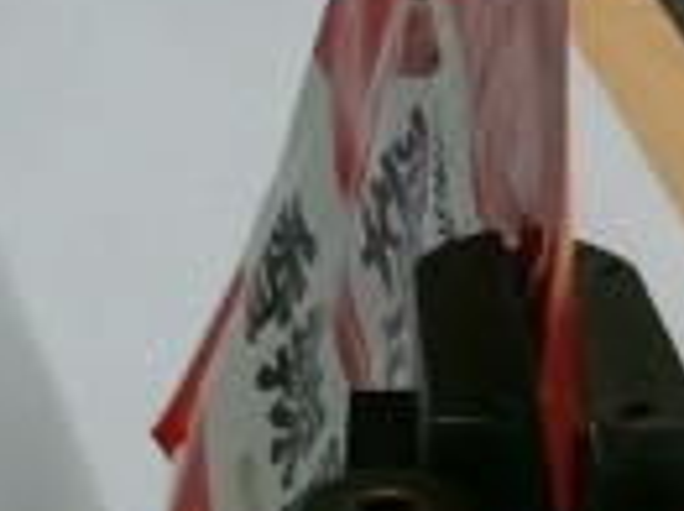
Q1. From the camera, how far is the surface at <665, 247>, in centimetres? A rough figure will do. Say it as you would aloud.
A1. Forty-six centimetres.

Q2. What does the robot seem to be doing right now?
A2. It seems to be gripping a red and white package by its edge.

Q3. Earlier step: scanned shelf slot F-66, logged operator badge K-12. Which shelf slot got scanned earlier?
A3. F-66

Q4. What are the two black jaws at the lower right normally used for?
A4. Gripping and holding objects

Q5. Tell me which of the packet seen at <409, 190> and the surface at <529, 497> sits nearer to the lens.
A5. The surface at <529, 497>.

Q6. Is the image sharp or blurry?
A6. Blurry and low-res

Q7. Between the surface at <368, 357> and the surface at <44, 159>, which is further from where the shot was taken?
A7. The surface at <44, 159>.

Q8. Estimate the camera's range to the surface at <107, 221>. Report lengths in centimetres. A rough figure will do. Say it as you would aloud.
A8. Thirty-nine centimetres.

